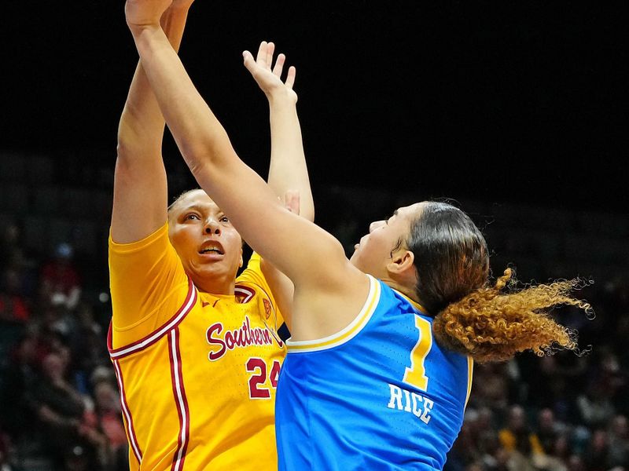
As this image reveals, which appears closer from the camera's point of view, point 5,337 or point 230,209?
point 230,209

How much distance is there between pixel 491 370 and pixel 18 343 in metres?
5.14

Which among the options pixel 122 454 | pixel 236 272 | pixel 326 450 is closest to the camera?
pixel 326 450

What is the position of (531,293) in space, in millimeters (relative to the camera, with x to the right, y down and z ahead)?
(562, 149, 2205)

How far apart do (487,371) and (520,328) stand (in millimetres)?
7685

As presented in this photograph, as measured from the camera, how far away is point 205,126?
200 centimetres

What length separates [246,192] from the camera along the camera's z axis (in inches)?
78.8

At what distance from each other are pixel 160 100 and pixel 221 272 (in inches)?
35.1

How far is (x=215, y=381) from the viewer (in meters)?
2.48

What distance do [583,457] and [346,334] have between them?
25.7 feet

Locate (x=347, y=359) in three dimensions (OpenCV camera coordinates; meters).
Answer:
(0.08, 0.29, 2.01)

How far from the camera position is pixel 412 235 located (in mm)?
2229

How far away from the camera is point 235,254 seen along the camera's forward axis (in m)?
2.82

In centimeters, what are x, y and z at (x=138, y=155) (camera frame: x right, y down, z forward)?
(-50, -23, 242)

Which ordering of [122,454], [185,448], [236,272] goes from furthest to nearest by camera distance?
[122,454] > [236,272] > [185,448]

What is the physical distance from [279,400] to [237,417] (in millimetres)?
405

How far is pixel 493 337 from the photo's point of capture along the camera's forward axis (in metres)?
2.08

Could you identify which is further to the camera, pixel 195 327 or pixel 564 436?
pixel 564 436

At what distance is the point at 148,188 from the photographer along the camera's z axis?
7.93 feet

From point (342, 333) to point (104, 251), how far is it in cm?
733

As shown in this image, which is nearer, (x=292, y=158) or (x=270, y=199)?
(x=270, y=199)

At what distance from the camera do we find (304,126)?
1088 cm

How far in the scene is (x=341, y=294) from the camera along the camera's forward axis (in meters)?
2.00
